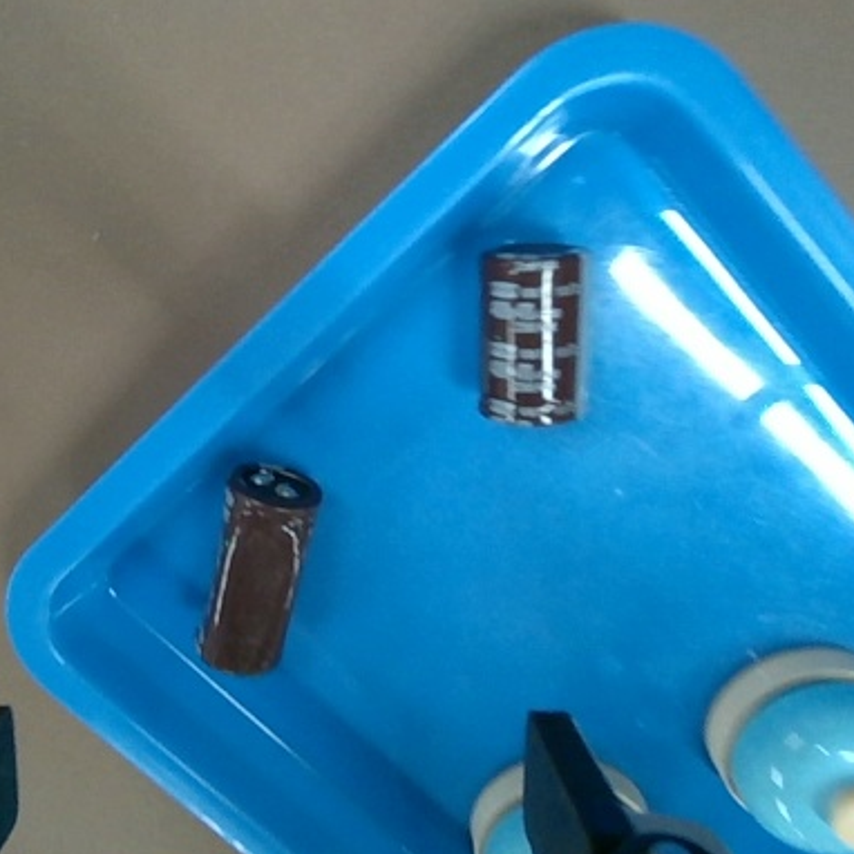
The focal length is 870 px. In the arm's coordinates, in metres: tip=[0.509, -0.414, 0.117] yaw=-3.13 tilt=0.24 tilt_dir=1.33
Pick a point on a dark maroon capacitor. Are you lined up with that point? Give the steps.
Dark maroon capacitor: pixel (528, 280)
Spot straight below the gripper: (308, 540)
Offset right in the picture ≈ 0.060 m
Offset up in the picture ≈ 0.076 m
Picture right, in the arm's axes = (cos(yaw), sin(yaw)) = (cos(-3.13), sin(-3.13)) = (-1.000, -0.012)
Picture up, in the arm's axes = (-sin(yaw), cos(yaw)) = (0.012, -1.000)
Move = offset right × picture right + offset up × picture up = 0.060 × (-1.000, -0.012) + 0.076 × (0.012, -1.000) = (-0.059, -0.077) m
New position = tip + move = (0.509, -0.414) + (-0.059, -0.077) = (0.450, -0.491) m
Length of the move = √((-0.059)² + (-0.077)²) = 0.097 m
Lined up (within 0.02 m)? 0.097 ≥ 0.02, so no
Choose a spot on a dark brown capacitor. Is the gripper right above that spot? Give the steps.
Dark brown capacitor: pixel (269, 508)
Spot straight below the gripper: (308, 540)
Offset right in the picture ≈ -0.011 m
Offset up in the picture ≈ 0.011 m
Picture right, in the arm's axes = (cos(yaw), sin(yaw)) = (cos(-3.13), sin(-3.13)) = (-1.000, -0.012)
Picture up, in the arm's axes = (-sin(yaw), cos(yaw)) = (0.012, -1.000)
Move = offset right × picture right + offset up × picture up = -0.011 × (-1.000, -0.012) + 0.011 × (0.012, -1.000) = (0.011, -0.011) m
New position = tip + move = (0.509, -0.414) + (0.011, -0.011) = (0.520, -0.425) m
Length of the move = √(0.011² + (-0.011)²) = 0.016 m
Lined up (within 0.02 m)? 0.016 < 0.02, so yes
